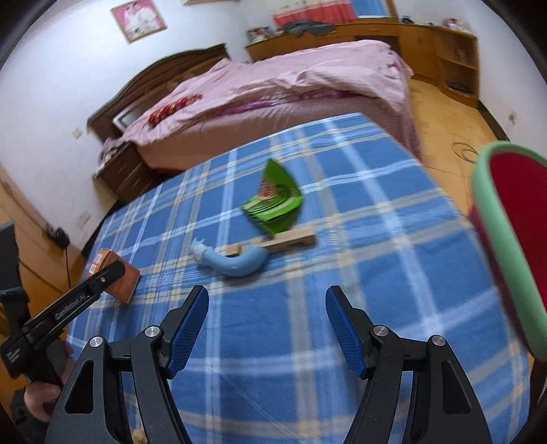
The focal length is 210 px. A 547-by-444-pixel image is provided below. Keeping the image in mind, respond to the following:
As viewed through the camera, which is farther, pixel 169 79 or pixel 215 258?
pixel 169 79

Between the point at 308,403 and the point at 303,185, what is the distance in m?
0.188

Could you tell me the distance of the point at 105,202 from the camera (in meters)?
1.559

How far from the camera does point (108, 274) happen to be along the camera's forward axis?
6.22 inches

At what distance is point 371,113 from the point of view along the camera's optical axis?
51.5cm

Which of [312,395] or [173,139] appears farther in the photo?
[173,139]

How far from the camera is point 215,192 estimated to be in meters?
0.258

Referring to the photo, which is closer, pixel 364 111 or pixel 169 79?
pixel 364 111

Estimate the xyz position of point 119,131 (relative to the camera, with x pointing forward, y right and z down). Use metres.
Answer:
(1.459, -1.414, -0.968)

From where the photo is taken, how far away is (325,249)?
0.155 metres

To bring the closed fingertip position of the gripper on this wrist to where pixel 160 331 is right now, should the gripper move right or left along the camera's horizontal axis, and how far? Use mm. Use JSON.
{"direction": "left", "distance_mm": 45}

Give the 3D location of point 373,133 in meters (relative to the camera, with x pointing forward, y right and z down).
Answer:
(0.225, 0.134, -0.129)

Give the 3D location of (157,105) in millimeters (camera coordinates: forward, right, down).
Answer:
(1495, -1039, -1189)

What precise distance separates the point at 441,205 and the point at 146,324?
29.4cm

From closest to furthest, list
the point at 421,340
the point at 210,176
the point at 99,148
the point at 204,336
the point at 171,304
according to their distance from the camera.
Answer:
the point at 421,340
the point at 204,336
the point at 171,304
the point at 210,176
the point at 99,148

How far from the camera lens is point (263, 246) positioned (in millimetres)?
164

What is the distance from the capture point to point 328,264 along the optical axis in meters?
0.147

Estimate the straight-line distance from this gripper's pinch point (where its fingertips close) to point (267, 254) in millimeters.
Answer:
41

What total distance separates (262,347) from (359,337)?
7.6cm

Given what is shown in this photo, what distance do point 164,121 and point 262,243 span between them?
59.29 inches

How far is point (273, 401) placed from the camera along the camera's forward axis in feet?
0.330

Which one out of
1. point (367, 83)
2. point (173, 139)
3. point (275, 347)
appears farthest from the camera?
point (173, 139)

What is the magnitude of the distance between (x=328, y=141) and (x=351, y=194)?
0.104 meters

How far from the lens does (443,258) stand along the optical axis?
11.2 centimetres

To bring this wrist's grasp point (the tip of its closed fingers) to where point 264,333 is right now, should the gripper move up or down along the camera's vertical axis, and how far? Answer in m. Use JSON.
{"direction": "down", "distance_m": 0.031}

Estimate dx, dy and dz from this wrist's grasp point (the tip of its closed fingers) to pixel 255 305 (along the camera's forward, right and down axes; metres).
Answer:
(0.018, -0.011, 0.016)

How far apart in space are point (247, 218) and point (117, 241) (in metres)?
0.255
